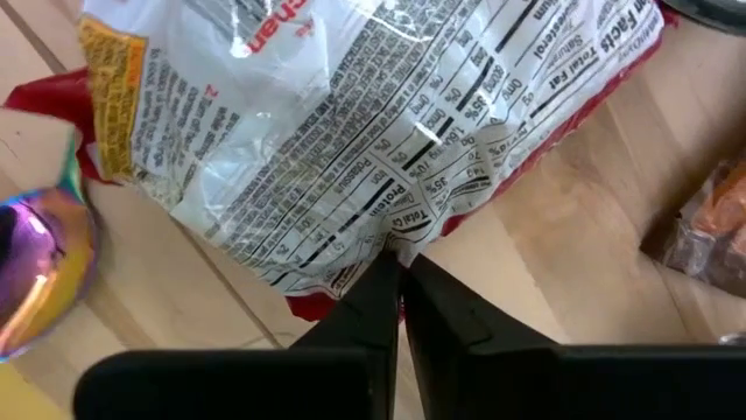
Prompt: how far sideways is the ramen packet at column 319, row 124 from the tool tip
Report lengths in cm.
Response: left 2.1 cm

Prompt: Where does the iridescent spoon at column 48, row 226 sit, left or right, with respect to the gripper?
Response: left

